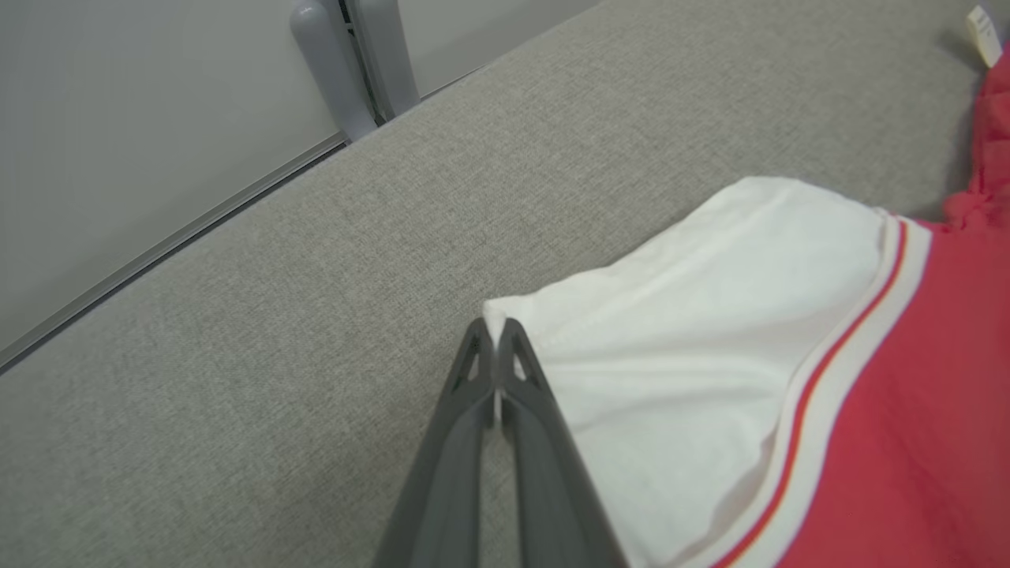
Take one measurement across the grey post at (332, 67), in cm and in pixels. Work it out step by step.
Real span ≈ 5.0 cm
Endpoints: (313, 77), (353, 57)
Span in the image = √((353 − 313)² + (77 − 57)²) = 45 px
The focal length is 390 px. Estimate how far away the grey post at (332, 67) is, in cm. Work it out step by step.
Depth = focal length × real span / span in the image = 390 × 5.0 / 45 = 43.3 cm
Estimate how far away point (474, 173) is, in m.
0.167
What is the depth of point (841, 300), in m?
0.143
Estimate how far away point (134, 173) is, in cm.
36.3
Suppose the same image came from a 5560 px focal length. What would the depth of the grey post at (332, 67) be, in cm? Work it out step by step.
Depth = focal length × real span / span in the image = 5560 × 5.0 / 45 = 617.8 cm
